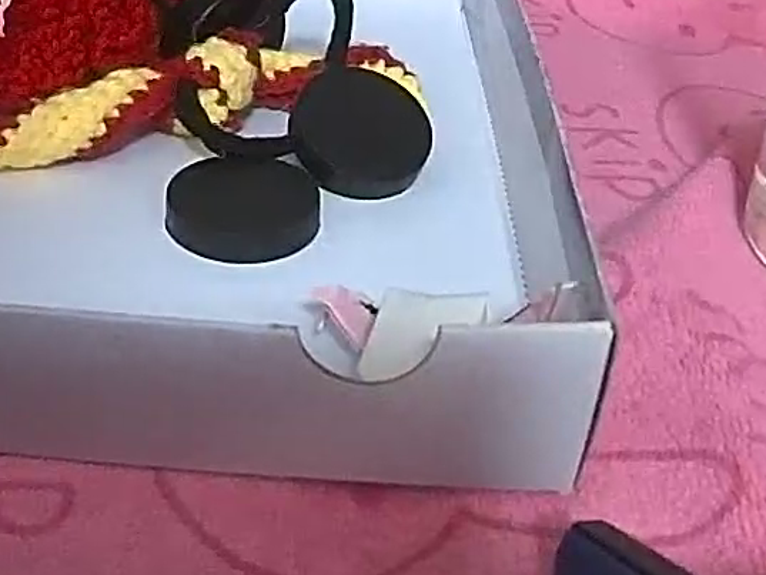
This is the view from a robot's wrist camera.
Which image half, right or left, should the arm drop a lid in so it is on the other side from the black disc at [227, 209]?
right
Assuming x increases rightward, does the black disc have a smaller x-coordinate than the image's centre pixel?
yes
